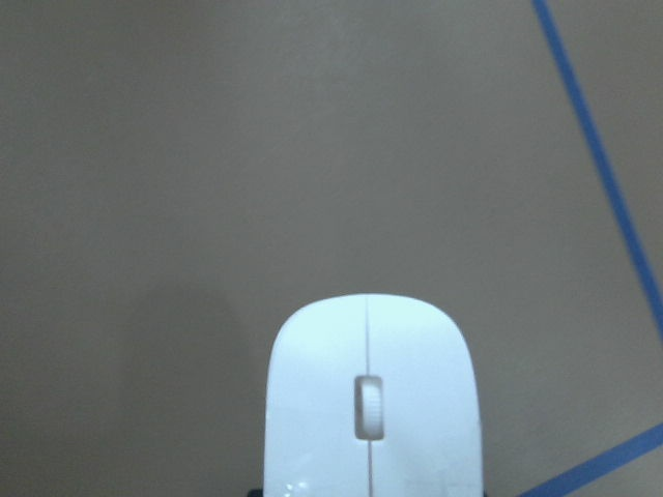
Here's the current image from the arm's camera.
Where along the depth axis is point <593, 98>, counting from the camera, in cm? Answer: ~28.1 centimetres.
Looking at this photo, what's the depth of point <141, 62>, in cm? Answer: ~23.2 centimetres.
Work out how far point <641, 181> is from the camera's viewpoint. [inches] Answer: ~10.9 inches.
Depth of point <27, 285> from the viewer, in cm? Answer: ~20.6 centimetres.
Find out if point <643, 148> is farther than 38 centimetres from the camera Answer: No.
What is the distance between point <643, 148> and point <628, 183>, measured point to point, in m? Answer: ~0.026 metres.
